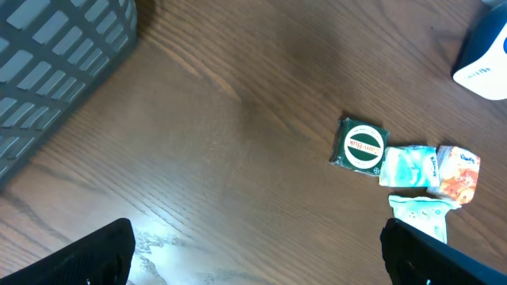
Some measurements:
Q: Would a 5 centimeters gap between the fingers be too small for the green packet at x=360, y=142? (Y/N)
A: Y.
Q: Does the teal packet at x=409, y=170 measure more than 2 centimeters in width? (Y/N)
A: Y.
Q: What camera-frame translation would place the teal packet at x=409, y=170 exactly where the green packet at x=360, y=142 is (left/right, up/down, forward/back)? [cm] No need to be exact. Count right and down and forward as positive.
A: [-7, -4, 0]
